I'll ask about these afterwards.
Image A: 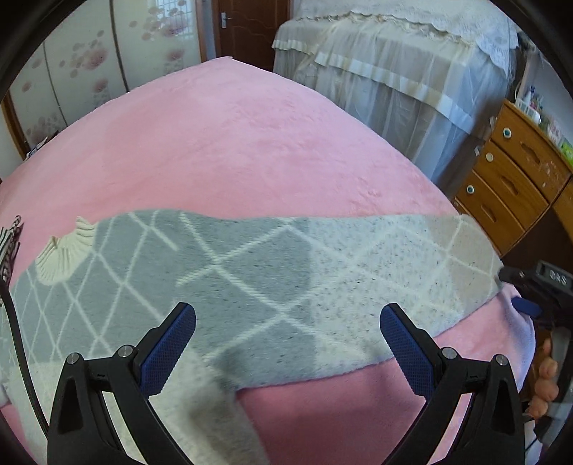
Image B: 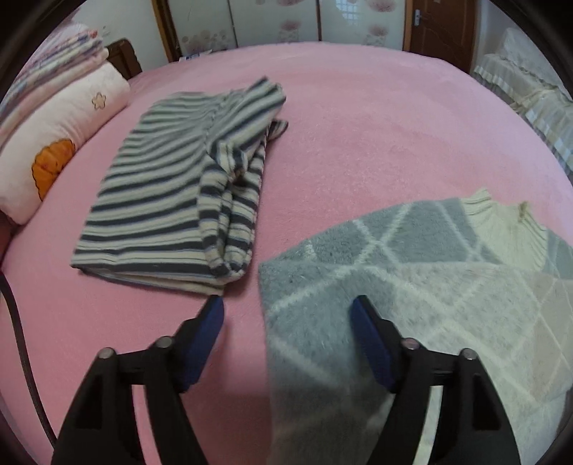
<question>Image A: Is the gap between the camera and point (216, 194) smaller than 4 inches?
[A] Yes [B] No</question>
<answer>[B] No</answer>
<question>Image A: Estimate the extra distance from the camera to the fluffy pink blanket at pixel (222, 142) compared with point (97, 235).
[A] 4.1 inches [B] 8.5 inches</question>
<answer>[A] 4.1 inches</answer>
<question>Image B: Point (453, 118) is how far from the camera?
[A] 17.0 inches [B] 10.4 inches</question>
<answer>[B] 10.4 inches</answer>
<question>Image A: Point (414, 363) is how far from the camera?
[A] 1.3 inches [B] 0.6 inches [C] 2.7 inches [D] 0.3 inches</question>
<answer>[C] 2.7 inches</answer>
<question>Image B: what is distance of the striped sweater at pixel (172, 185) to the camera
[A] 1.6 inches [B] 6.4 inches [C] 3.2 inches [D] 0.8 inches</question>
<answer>[B] 6.4 inches</answer>
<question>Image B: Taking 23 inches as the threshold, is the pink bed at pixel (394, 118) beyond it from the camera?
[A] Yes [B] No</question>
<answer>[B] No</answer>
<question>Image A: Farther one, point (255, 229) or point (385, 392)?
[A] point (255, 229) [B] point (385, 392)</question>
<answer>[A] point (255, 229)</answer>
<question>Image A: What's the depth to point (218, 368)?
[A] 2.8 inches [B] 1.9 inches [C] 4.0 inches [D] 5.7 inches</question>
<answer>[D] 5.7 inches</answer>
